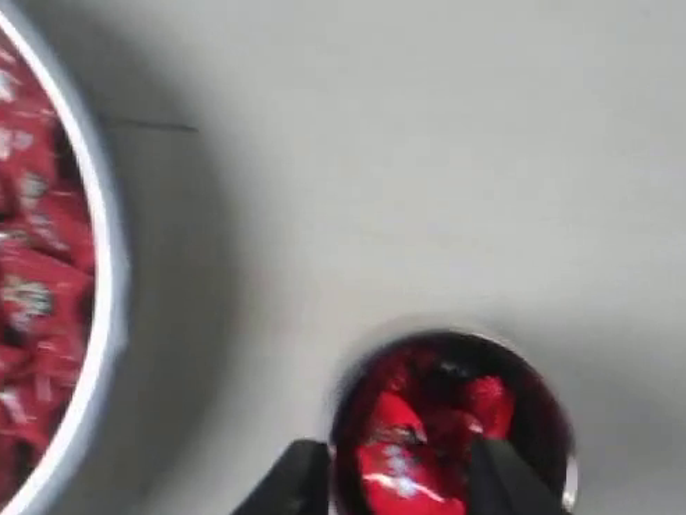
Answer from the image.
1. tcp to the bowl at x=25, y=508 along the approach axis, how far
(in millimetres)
Measured along the approach axis, the fingertips are short of the bowl at x=25, y=508 by 76 mm.
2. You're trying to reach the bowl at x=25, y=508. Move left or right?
Relative to the end effector, the bowl at x=25, y=508 falls on the left.
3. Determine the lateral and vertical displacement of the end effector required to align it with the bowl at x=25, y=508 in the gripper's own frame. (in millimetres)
To center the bowl at x=25, y=508 on the tool axis, the gripper moves 114 mm left and 60 mm down.
